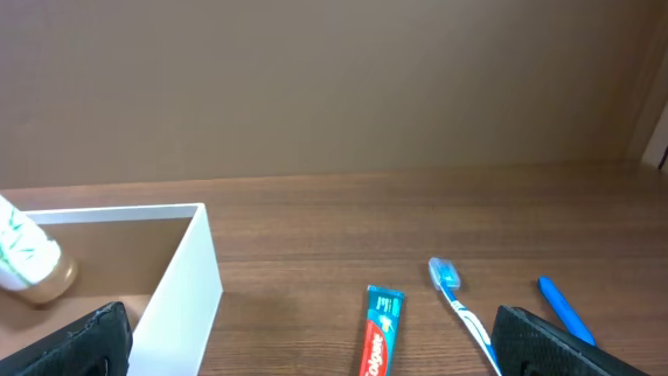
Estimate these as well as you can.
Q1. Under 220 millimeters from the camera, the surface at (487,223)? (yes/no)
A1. No

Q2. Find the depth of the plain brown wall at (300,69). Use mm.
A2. Its depth is about 553 millimeters.

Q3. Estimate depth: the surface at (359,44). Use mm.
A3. Depth: 541 millimeters.

